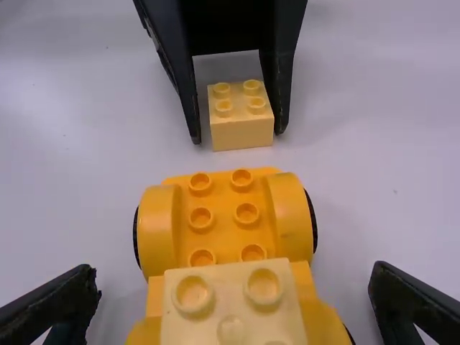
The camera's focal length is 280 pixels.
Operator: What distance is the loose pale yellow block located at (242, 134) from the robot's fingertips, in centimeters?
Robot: From the fingertips, the distance to the loose pale yellow block located at (242, 134) comes to 7.6 centimeters.
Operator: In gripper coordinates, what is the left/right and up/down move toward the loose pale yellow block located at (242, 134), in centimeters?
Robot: In gripper coordinates, pointing the fingers straight at the loose pale yellow block located at (242, 134) calls for a shift of 0.5 centimeters to the right and 2.8 centimeters up.
